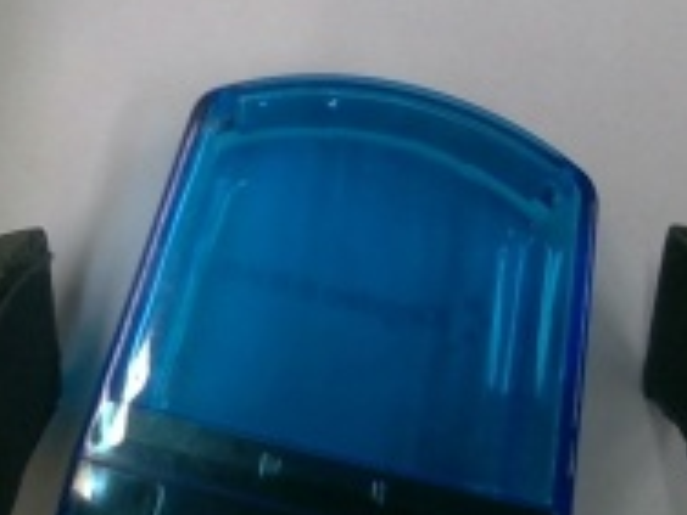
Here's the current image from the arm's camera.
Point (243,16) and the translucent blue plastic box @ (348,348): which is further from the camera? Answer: Looks like point (243,16).
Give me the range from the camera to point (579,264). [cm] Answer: Around 9.9 centimeters.
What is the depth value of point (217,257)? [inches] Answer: Point (217,257) sits about 3.7 inches away.
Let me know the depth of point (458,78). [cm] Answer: That's 11.7 centimeters.
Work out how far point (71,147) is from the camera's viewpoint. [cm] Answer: I'd estimate 10.9 centimeters.
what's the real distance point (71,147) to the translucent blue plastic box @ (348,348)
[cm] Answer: I get 5.0 centimeters.
